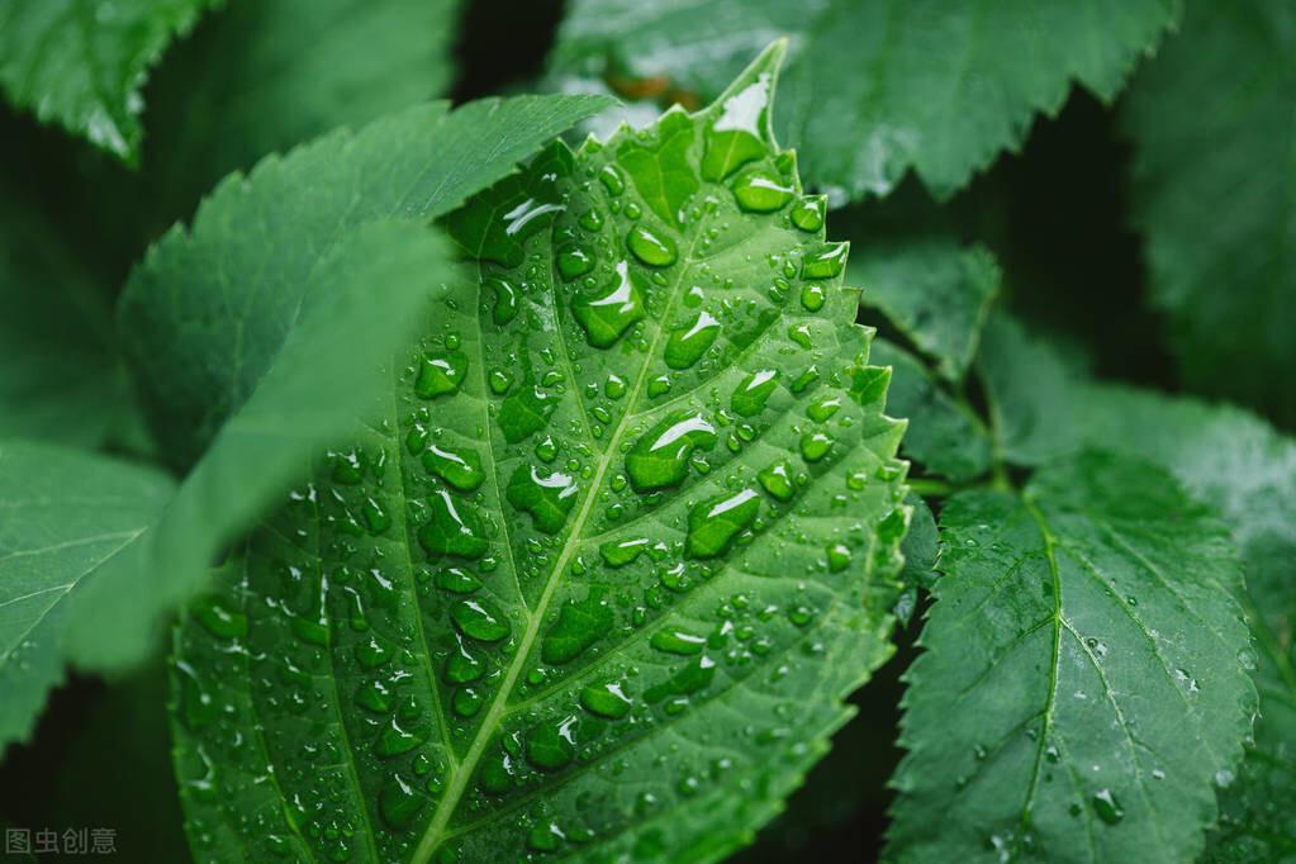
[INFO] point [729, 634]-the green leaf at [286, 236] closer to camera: Point [729, 634].
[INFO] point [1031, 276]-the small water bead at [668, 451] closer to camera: The small water bead at [668, 451].
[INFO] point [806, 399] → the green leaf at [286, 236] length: 5.7 centimetres.
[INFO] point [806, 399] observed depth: 12.8 centimetres.
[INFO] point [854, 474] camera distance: 12.6 centimetres.
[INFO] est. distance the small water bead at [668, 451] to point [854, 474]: 1.7 centimetres.
